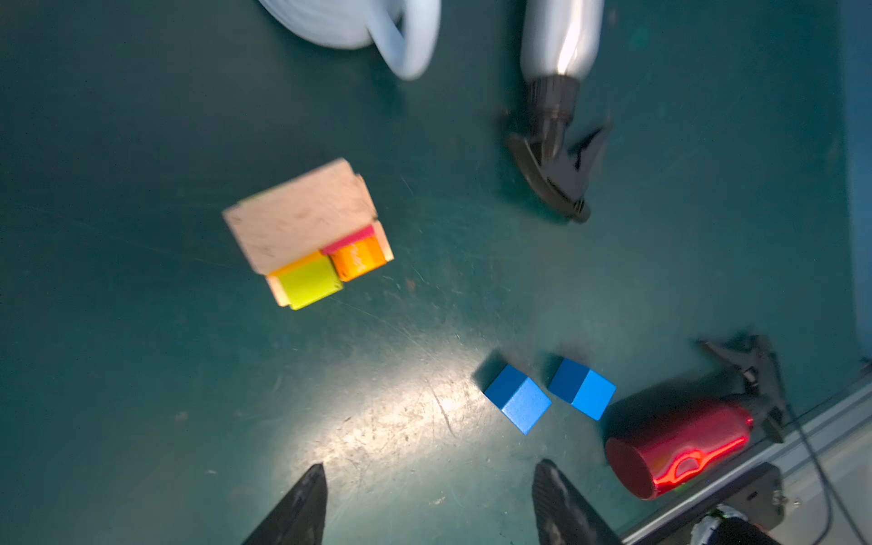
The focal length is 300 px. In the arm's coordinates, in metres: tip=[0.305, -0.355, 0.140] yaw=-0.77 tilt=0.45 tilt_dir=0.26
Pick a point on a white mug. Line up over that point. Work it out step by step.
White mug: pixel (337, 23)
Going straight down, the gripper lands at: (383, 361)
Offset right in the image ≈ -0.025 m
Offset up in the image ≈ 0.183 m
Image right, in the arm's axes = (cos(yaw), sin(yaw)) = (cos(-0.77), sin(-0.77)) = (0.718, -0.696)
Image up, in the arm's axes = (-sin(yaw), cos(yaw)) = (0.696, 0.718)
Move = offset right * image right + offset up * image up = -0.025 * (0.718, -0.696) + 0.183 * (0.696, 0.718) = (0.109, 0.149) m
Goal = tip + move = (0.305, -0.355) + (0.109, 0.149) = (0.414, -0.206) m
Distance to move = sqrt(0.109^2 + 0.149^2) = 0.185 m
Already lined up (within 0.02 m)? 0.185 >= 0.02, so no
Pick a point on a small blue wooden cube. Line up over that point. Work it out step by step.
Small blue wooden cube: pixel (513, 392)
Going straight down, the gripper lands at: (383, 361)
Offset right in the image ≈ 0.088 m
Offset up in the image ≈ -0.020 m
Image right, in the arm's axes = (cos(yaw), sin(yaw)) = (cos(-0.77), sin(-0.77)) = (0.718, -0.696)
Image up, in the arm's axes = (-sin(yaw), cos(yaw)) = (0.696, 0.718)
Move = offset right * image right + offset up * image up = 0.088 * (0.718, -0.696) + (-0.020) * (0.696, 0.718) = (0.049, -0.076) m
Goal = tip + move = (0.305, -0.355) + (0.049, -0.076) = (0.354, -0.431) m
Distance to move = sqrt(0.049^2 + (-0.076)^2) = 0.090 m
Already lined up (within 0.02 m)? 0.090 >= 0.02, so no
